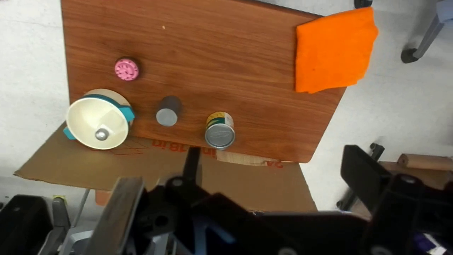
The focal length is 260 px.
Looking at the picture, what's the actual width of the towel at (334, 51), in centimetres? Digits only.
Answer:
16
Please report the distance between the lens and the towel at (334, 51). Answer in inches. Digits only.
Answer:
21
